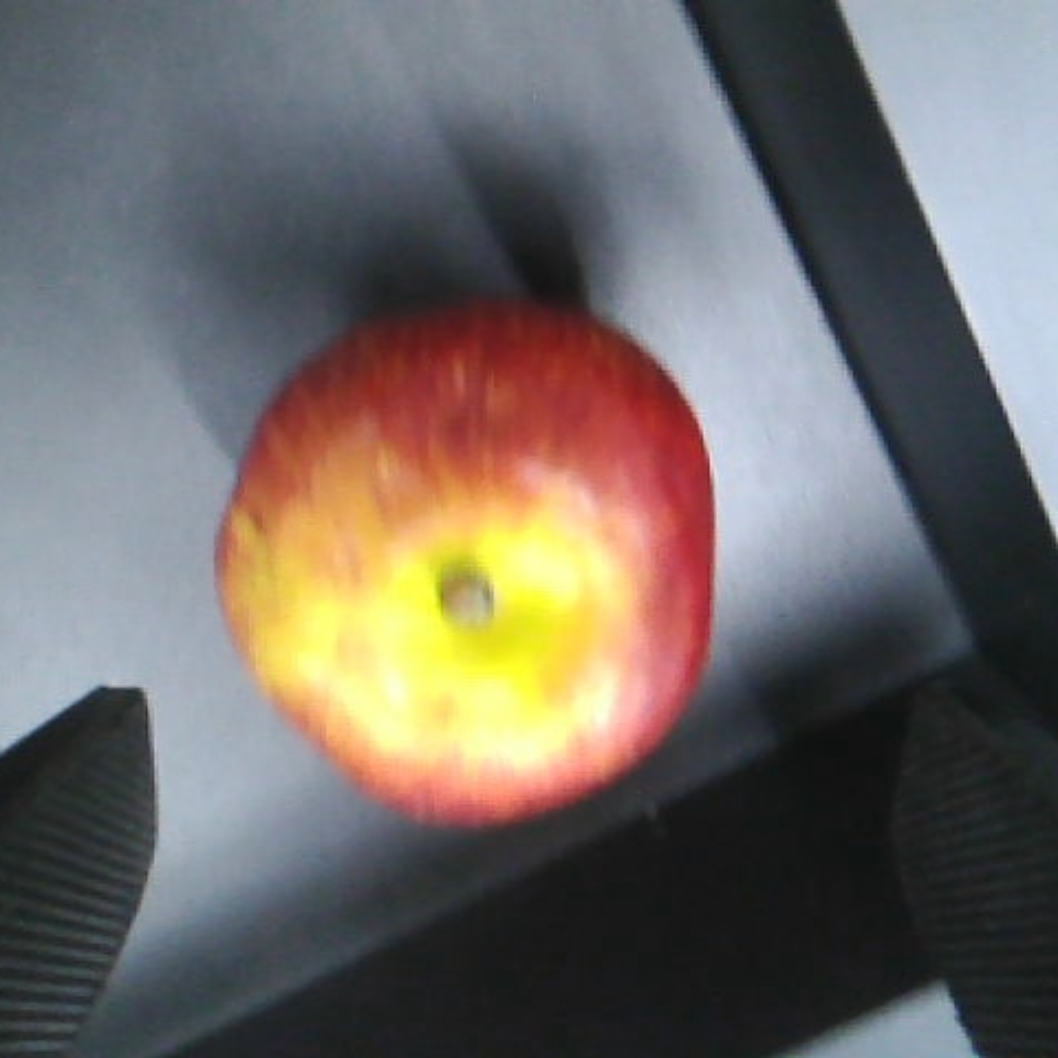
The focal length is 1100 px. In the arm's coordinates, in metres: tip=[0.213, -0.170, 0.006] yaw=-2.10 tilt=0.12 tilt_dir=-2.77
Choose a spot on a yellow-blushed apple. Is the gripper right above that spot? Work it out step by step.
Yellow-blushed apple: pixel (466, 538)
Spot straight below the gripper: (512, 680)
Offset right in the picture ≈ -0.006 m
Offset up in the picture ≈ 0.018 m
Picture right, in the arm's axes = (cos(yaw), sin(yaw)) = (cos(-2.10), sin(-2.10)) = (-0.505, -0.863)
Picture up, in the arm's axes = (-sin(yaw), cos(yaw)) = (0.863, -0.505)
Move = offset right × picture right + offset up × picture up = -0.006 × (-0.505, -0.863) + 0.018 × (0.863, -0.505) = (0.019, -0.004) m
Target = tip + move = (0.213, -0.170) + (0.019, -0.004) = (0.232, -0.174) m
Distance to move = √(0.019² + (-0.004)²) = 0.019 m
Lined up (within 0.02 m)? 0.019 < 0.02, so yes
